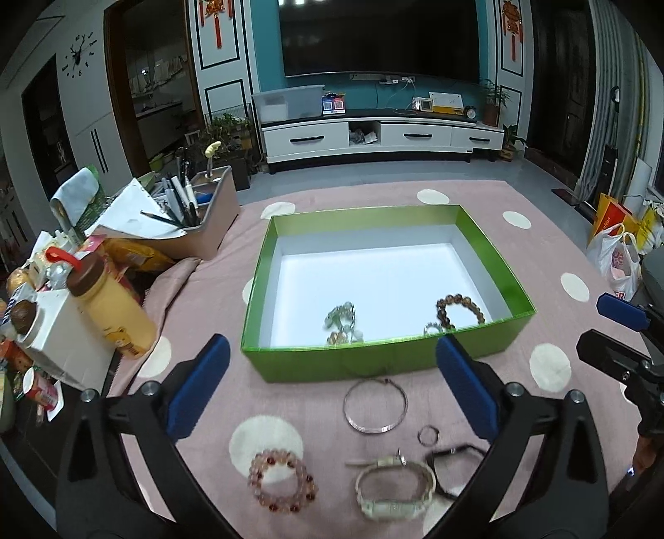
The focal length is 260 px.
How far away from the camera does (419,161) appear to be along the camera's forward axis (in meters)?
1.852

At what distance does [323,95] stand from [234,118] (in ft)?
2.255

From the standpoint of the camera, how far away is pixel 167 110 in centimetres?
245.3

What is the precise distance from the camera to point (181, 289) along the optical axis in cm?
34.6

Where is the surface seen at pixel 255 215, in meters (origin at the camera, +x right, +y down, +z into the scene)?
(-0.152, -0.094, 0.484)

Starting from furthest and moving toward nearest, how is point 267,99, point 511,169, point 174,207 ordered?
point 511,169
point 267,99
point 174,207

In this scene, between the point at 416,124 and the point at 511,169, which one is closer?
the point at 416,124

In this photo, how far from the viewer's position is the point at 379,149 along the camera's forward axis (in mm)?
1743

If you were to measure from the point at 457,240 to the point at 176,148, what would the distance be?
12.321 feet

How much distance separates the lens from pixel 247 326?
0.209 m

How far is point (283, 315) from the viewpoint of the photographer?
299 mm

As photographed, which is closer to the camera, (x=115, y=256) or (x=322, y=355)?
(x=322, y=355)

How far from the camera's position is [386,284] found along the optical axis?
1.075ft

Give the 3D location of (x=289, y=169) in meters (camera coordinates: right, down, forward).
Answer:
(-0.322, -0.707, 1.825)

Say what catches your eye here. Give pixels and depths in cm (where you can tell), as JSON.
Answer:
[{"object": "brown bead bracelet", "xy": [460, 310]}, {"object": "thin silver bangle", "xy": [375, 406]}, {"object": "open green cardboard box", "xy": [493, 265], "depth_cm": 26.2}]

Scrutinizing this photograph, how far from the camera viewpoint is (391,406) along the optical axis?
211 millimetres

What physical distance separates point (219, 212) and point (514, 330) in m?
0.466

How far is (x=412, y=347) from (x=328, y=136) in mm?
1737
